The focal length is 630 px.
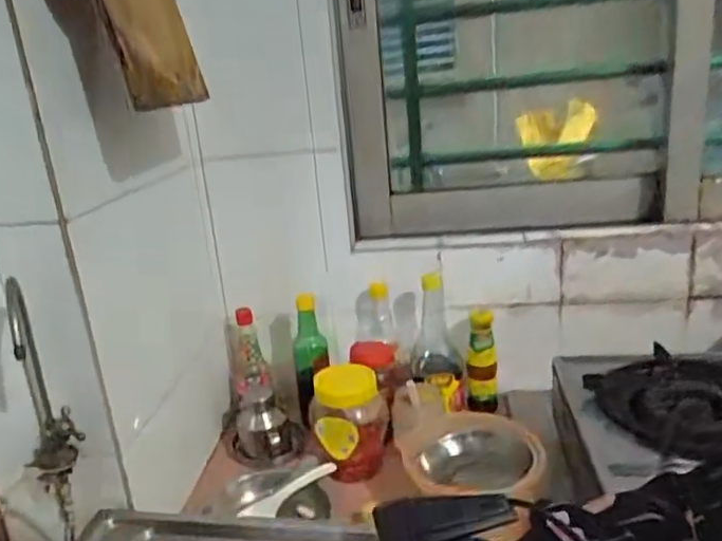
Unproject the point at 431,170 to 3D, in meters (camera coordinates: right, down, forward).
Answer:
(0.123, -0.175, 1.111)

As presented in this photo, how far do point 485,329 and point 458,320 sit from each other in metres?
0.07

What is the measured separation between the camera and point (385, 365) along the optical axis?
981 millimetres

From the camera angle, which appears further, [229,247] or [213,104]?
[229,247]

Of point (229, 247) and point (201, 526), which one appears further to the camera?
point (229, 247)

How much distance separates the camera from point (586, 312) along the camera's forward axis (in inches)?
41.38

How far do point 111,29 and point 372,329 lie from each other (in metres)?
0.70

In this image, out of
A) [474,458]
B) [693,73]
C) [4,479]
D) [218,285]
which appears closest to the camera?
[4,479]

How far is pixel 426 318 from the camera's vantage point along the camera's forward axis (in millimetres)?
1091

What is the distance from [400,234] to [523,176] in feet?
0.77

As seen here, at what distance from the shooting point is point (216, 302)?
110.7 cm

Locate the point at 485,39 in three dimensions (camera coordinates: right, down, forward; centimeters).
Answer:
(21.8, -40.7, 112.5)

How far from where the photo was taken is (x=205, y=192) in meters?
1.06

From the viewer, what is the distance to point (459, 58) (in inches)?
44.18

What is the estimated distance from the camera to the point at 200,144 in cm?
96.6

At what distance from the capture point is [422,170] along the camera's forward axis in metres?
1.11

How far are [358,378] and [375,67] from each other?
52.1cm

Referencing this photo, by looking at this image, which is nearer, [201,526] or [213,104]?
[201,526]

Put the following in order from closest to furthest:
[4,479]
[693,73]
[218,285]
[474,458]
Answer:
1. [4,479]
2. [474,458]
3. [693,73]
4. [218,285]

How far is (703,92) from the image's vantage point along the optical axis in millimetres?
982

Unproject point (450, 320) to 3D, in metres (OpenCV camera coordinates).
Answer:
(0.155, 0.087, 1.099)

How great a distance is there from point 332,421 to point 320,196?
420 millimetres

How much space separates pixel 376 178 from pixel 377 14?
0.946 ft
